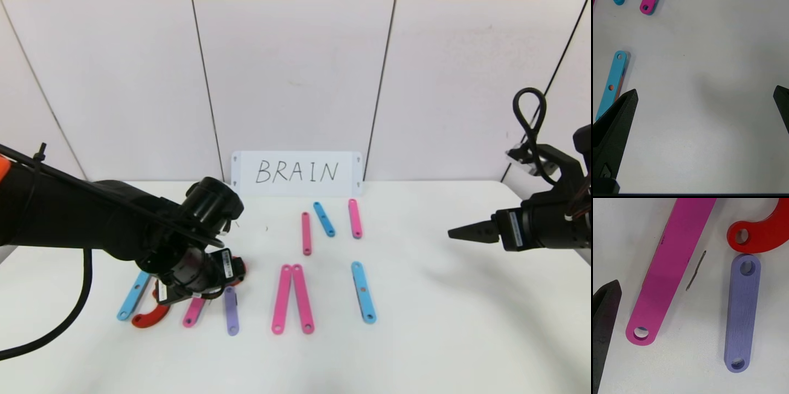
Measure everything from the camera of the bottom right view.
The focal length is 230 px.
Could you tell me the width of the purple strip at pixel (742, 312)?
roughly 1.9 cm
